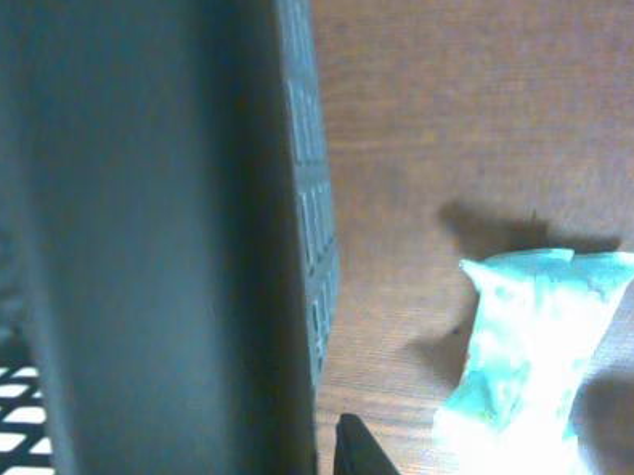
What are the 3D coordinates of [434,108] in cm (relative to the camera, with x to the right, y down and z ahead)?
(6.3, -7.0, 29.0)

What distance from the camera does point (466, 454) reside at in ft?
0.91

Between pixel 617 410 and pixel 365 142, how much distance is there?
0.20 meters

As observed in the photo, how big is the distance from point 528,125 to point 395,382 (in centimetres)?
16.2

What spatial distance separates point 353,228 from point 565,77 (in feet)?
0.44

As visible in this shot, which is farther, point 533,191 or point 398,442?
point 398,442

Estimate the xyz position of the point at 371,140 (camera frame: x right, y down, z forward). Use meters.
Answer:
(0.030, -0.055, 0.298)

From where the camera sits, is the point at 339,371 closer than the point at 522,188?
No

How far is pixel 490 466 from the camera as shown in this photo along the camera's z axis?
10.81 inches

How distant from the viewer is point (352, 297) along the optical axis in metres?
0.31

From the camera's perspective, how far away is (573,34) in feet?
0.89

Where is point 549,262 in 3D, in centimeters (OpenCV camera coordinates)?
(11.5, 1.2, 26.7)

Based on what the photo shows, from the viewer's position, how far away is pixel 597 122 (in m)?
0.28

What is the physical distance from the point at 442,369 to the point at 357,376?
1.98 inches

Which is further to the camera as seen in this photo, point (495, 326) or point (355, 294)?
point (355, 294)

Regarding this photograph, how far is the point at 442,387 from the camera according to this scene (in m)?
0.31

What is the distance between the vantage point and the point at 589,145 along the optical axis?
278mm

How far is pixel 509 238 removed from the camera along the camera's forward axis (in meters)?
0.29

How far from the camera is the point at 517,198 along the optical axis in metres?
0.29

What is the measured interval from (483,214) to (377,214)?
5.7 centimetres

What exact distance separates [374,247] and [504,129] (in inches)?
3.69
